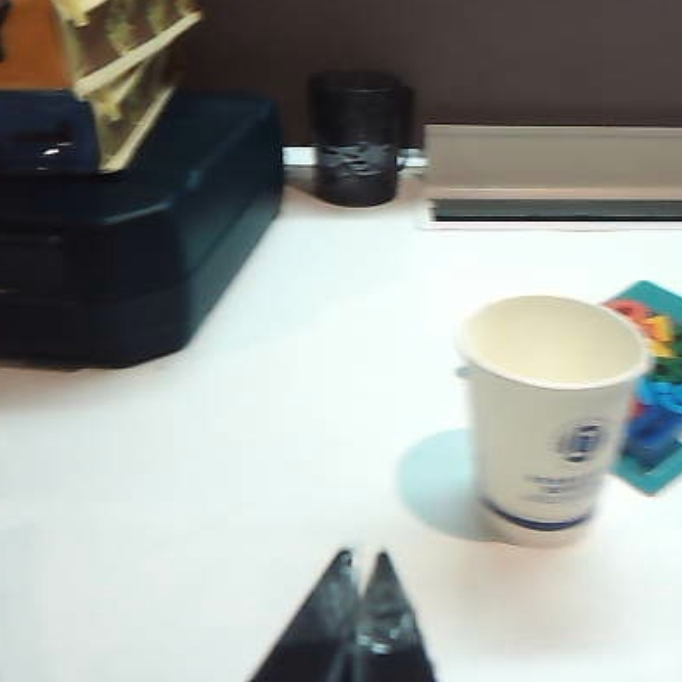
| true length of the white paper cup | 3.9 inches. |
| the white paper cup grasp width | 2.4 inches. |
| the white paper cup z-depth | 13.7 inches. |
